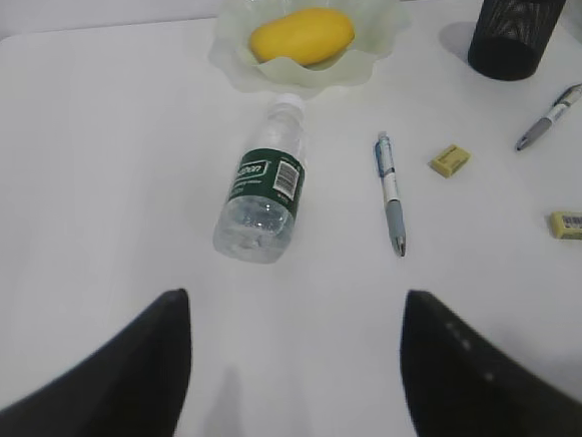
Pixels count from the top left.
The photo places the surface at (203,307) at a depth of 37.8 cm.
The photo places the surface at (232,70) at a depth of 56.6 cm.
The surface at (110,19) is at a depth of 62.2 cm.
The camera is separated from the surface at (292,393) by 33.9 cm.
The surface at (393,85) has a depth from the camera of 54.4 cm.
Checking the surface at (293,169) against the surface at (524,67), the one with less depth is the surface at (293,169).
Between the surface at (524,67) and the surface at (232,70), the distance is 32.2 cm.
